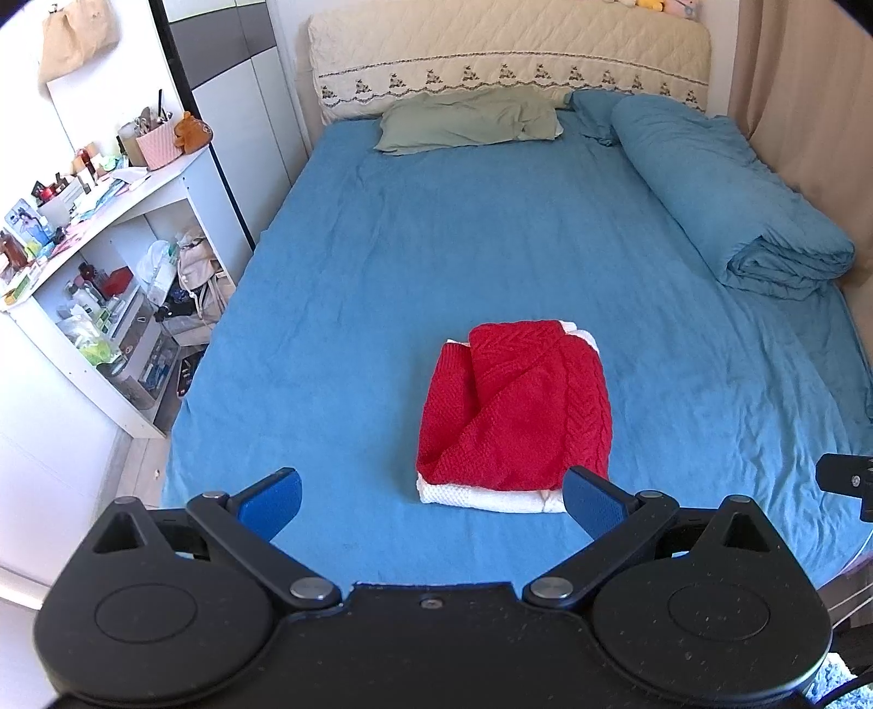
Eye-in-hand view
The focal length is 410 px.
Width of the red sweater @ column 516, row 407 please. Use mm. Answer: Approximately 276 millimeters.
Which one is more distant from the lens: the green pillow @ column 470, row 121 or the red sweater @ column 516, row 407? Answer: The green pillow.
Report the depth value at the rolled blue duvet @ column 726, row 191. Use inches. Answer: Depth: 27.5 inches.
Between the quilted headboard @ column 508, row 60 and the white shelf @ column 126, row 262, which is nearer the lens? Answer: The nearer one is the white shelf.
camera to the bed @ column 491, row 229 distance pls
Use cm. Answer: It's about 93.5 centimeters away.
